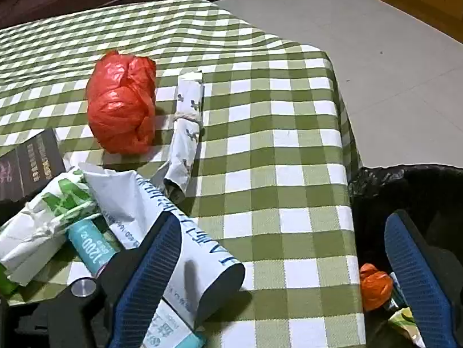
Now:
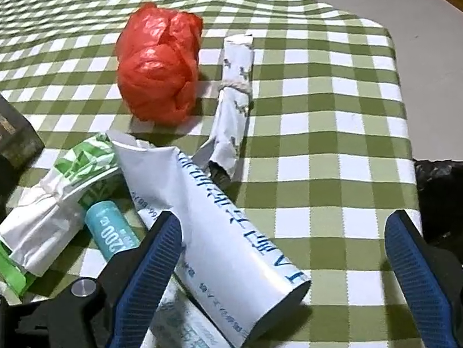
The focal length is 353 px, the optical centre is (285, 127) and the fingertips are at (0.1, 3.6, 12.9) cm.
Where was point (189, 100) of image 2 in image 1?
[148, 132]
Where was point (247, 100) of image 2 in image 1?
[197, 128]
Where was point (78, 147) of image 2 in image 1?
[57, 179]
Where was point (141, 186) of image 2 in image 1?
[108, 205]
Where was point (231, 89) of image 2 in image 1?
[183, 119]
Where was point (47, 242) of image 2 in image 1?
[32, 256]
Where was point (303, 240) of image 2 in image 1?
[245, 238]
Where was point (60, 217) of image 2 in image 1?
[44, 235]
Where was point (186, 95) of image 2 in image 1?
[146, 128]
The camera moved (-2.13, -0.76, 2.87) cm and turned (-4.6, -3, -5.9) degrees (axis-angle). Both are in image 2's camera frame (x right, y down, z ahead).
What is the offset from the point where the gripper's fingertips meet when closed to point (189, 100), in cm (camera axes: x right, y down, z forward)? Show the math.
In image 1: (148, 132)
Lens distortion: too large to triangulate
Depth ≈ 17.9 cm
Right of the camera = (x − centre x) × depth ÷ focal length = (189 − 285) × 17.9 ÷ 353 = -4.9 cm
Down from the camera = (y − centre y) × depth ÷ focal length = (100 − 127) × 17.9 ÷ 353 = -1.4 cm
Offset = (right, down, depth) − fingertips = (-4.9, -1.4, 17.9) − (0.1, 3.6, 12.9) = (-5.0, -5.0, 5.0) cm
Would closing now pinch that exact spot? no
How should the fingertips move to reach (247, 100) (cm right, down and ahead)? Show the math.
In image 1: (197, 128)
Lens distortion: small
Corrected for the turn = (197, 128) rotated by (4.6, 3, 5.9) degrees = (218, 92)
Shift in x = 218 − 247 = -29 px
Pixels from centre = 218 − 285 = -67 px
Depth = (focal length × move right − pixels from centre × move ahead) ÷ shift = (353 × (-2.13) − (-67) × 2.87) ÷ (-29) = (-751.89 − (-192.29)) ÷ (-29) = -559.6 ÷ (-29) = 19.3 cm
Right of the camera = (x − centre x) × depth ÷ focal length = (247 − 285) × 19.3 ÷ 353 = -2.1 cm
Down from the camera = (y − centre y) × depth ÷ focal length = (100 − 127) × 19.3 ÷ 353 = -1.5 cm
Offset = (right, down, depth) − fingertips = (-2.1, -1.5, 19.3) − (0.1, 3.6, 12.9) = (-2.2, -5.1, 6.4) cm
Would closing now pinch that exact spot? no
